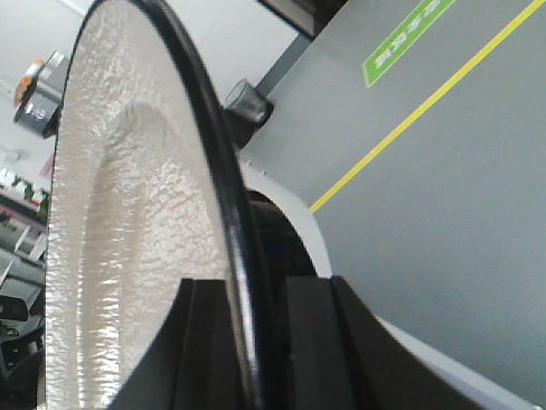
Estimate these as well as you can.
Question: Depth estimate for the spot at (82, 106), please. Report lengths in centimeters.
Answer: 23

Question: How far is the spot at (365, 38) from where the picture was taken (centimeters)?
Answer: 287

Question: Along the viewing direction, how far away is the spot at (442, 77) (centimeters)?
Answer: 203

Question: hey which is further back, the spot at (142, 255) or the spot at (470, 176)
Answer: spot at (470, 176)

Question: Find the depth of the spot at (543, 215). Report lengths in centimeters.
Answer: 135

